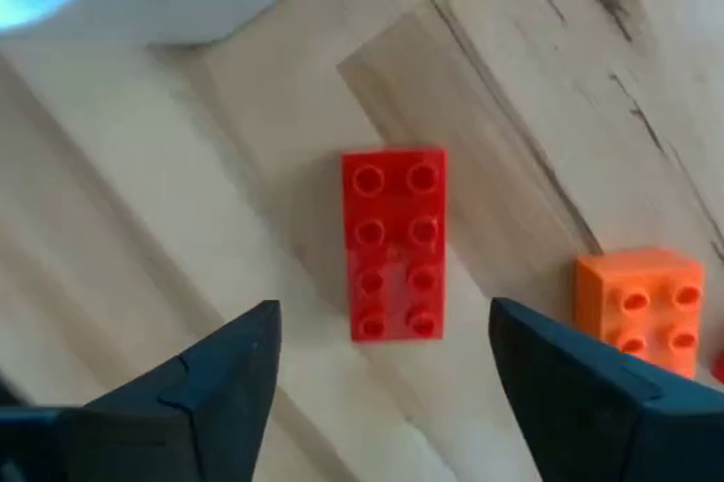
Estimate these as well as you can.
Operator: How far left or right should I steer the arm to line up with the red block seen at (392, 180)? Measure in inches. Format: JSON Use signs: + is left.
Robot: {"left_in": -0.1}
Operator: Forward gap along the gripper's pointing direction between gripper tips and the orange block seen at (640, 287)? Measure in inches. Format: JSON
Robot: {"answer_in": 1.1}
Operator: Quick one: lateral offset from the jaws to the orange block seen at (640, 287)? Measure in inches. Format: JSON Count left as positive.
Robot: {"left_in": -3.3}
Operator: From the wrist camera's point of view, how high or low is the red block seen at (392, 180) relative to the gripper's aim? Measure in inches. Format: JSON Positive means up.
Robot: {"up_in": 1.1}
